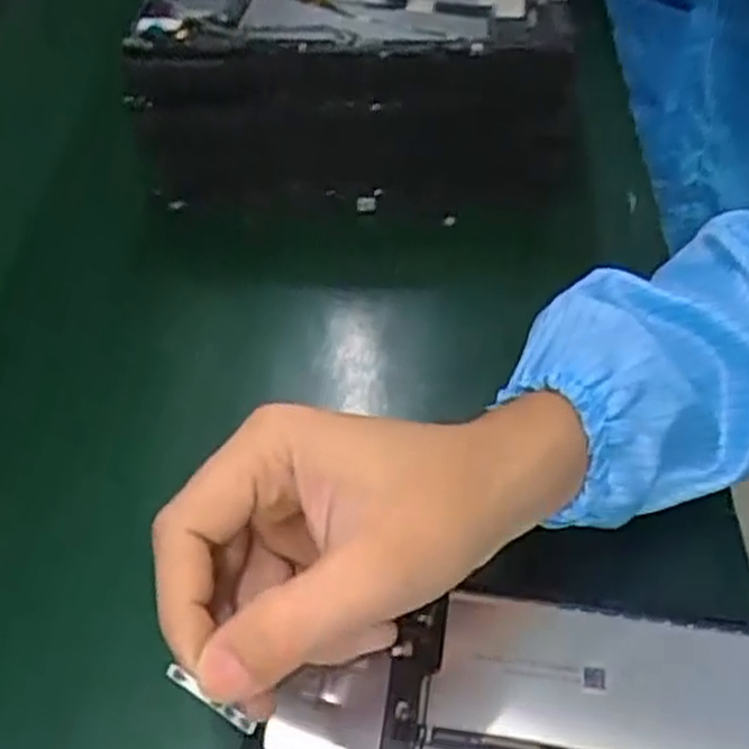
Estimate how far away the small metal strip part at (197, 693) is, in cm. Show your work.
Edge pixels: (167, 667), (255, 731)
True size ~ 3.2 cm
Size in the image = sqrt((255 - 167)**2 + (731 - 667)**2) = 109 px
Focal length ~ 870 px
Depth = focal length * true size / size in the image = 870 * 3.2 / 109 = 25.5 cm
